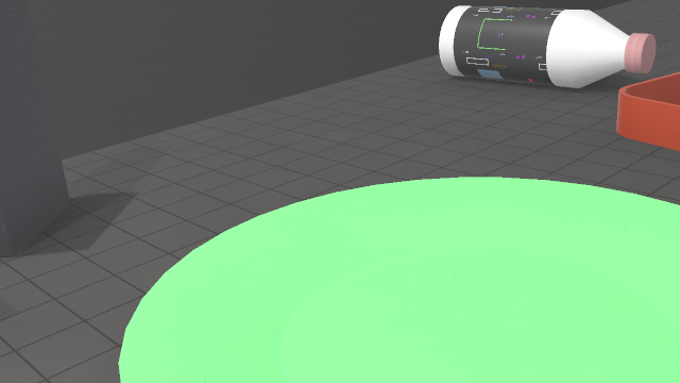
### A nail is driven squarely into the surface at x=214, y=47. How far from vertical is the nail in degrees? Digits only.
90

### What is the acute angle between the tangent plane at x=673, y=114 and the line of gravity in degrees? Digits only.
0

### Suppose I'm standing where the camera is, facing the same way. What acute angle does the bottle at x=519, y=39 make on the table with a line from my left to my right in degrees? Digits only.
41

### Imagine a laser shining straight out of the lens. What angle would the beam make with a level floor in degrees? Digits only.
21

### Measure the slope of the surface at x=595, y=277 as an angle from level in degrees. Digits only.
1

